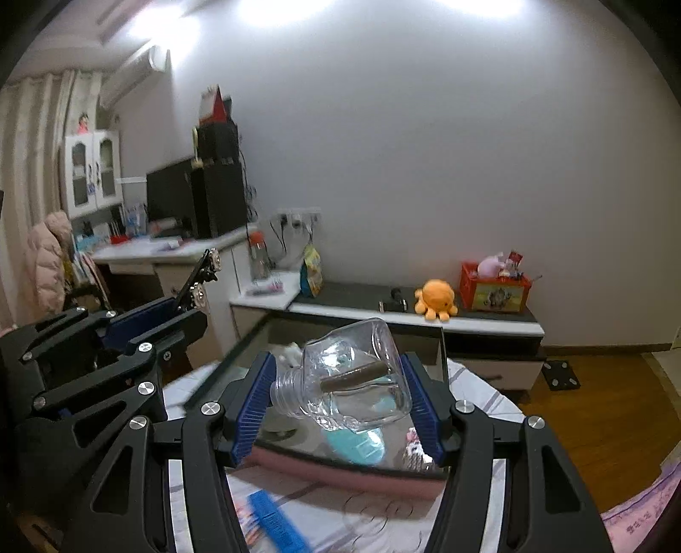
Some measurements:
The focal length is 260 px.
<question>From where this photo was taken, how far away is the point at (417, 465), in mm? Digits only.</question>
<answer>183</answer>
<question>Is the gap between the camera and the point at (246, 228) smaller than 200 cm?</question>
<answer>Yes</answer>
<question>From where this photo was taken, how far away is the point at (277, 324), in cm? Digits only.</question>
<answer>42.2</answer>
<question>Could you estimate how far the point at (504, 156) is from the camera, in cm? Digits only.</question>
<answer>92.9</answer>
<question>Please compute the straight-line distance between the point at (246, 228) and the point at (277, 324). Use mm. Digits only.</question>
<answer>1015</answer>
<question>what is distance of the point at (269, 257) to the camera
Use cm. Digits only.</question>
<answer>144.3</answer>
